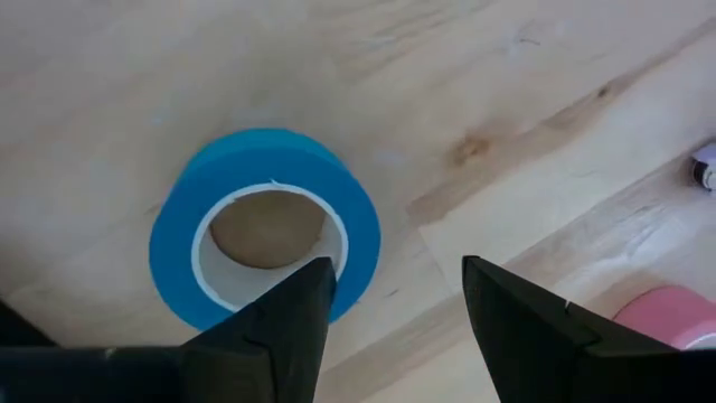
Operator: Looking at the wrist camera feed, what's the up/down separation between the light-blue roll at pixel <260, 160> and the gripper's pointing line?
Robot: 4 cm up.
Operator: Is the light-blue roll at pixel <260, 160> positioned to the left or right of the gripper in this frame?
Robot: My answer: left.
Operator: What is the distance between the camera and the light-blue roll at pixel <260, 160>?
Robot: Roughly 9 cm from the viewpoint.
